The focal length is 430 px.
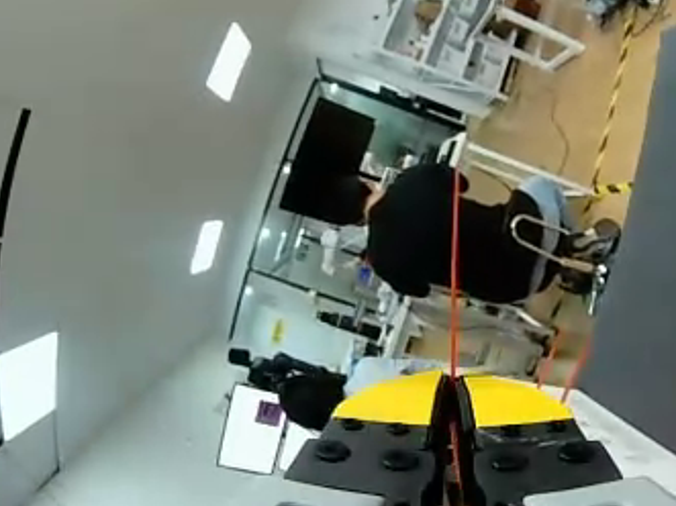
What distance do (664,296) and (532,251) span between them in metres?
1.132

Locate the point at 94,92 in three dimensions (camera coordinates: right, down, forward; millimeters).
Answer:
(-1416, -788, 2015)

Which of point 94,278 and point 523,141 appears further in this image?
point 523,141

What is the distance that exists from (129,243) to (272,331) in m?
3.212

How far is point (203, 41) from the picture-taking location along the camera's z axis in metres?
2.895

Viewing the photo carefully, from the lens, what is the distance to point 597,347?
15.97 inches

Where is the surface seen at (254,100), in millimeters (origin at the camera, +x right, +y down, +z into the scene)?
(-976, -1601, 4466)

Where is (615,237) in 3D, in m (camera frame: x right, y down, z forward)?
(1.159, -0.036, 1.547)

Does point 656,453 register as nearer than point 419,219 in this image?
Yes

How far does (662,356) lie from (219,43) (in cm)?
360.0

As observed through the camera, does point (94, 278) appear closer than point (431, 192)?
No

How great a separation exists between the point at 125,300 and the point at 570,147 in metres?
3.532

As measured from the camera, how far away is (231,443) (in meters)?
2.436

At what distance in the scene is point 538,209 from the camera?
1.398 metres

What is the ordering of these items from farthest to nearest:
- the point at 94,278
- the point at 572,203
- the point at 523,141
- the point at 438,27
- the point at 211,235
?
the point at 211,235
the point at 438,27
the point at 523,141
the point at 94,278
the point at 572,203

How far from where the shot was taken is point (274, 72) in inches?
182.47

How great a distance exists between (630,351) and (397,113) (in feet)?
19.067

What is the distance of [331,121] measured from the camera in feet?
7.086

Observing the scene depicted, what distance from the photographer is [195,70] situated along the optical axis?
9.854ft

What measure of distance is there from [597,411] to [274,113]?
17.554 ft

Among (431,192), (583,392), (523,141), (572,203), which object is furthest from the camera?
(523,141)

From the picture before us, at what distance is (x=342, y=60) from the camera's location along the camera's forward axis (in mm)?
4697

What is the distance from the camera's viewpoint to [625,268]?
390 millimetres
